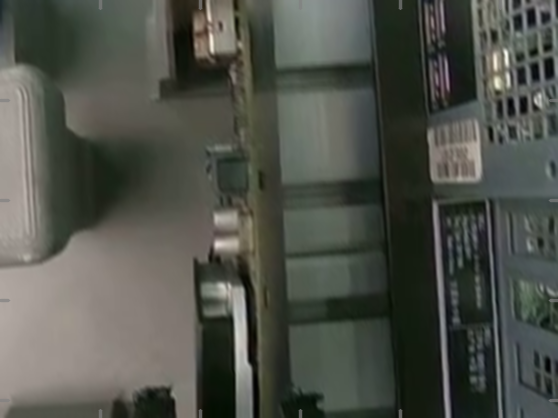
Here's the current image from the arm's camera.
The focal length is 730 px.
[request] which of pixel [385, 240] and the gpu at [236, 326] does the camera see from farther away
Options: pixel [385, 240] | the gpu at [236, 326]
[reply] pixel [385, 240]
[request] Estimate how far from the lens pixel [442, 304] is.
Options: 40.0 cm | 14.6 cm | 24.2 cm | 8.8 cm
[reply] 24.2 cm
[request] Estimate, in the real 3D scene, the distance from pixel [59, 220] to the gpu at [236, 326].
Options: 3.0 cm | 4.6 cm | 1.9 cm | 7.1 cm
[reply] 7.1 cm
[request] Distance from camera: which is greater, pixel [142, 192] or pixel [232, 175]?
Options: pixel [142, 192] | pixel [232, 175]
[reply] pixel [142, 192]
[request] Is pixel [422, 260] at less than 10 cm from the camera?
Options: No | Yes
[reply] No
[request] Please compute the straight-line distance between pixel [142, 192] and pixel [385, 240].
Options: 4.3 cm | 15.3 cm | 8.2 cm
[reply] 8.2 cm
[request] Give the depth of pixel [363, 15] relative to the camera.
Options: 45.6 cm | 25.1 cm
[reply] 25.1 cm
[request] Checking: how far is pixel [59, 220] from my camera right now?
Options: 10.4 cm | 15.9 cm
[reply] 10.4 cm
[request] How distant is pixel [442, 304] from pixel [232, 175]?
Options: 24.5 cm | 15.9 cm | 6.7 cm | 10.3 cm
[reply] 10.3 cm
